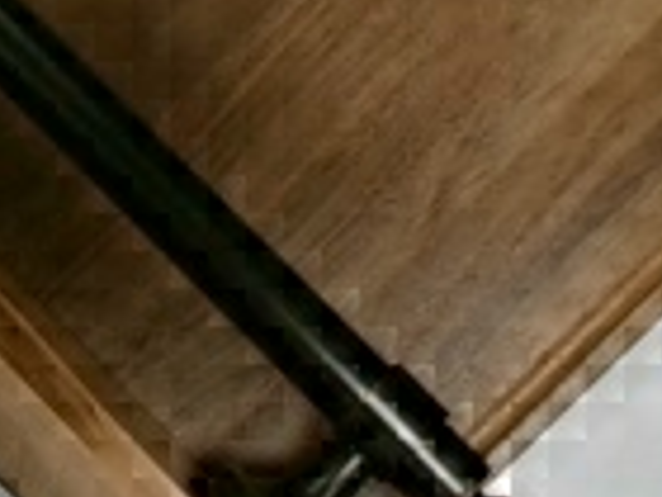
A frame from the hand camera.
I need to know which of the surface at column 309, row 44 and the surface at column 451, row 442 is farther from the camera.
the surface at column 309, row 44
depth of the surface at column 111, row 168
37.8 cm
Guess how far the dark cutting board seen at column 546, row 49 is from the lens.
45.4 cm
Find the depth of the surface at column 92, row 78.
38.4 cm
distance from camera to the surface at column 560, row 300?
44.7 cm
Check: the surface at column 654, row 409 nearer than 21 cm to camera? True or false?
false
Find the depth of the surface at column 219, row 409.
44.2 cm
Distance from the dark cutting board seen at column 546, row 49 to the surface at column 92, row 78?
14.9 cm
